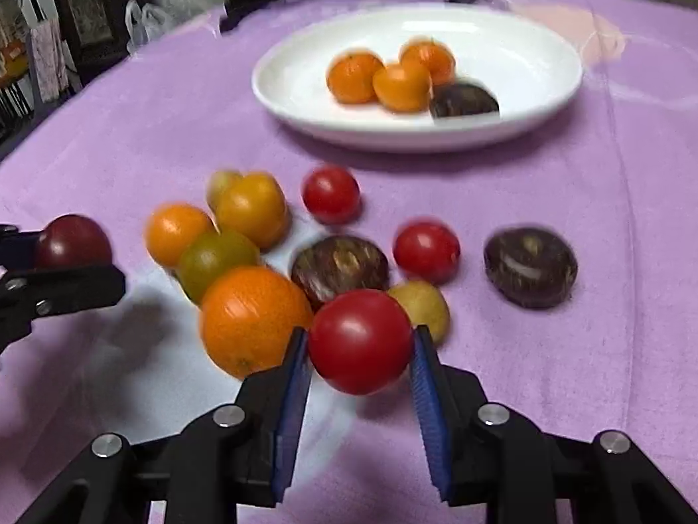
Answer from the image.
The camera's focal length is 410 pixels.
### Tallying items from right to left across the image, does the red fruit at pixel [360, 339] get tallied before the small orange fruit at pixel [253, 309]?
yes

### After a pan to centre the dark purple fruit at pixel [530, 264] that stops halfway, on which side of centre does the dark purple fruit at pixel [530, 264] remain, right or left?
right

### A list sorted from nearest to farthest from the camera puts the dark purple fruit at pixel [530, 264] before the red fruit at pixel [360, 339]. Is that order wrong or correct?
wrong

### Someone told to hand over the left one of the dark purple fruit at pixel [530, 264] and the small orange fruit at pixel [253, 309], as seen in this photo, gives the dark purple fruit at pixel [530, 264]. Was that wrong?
yes

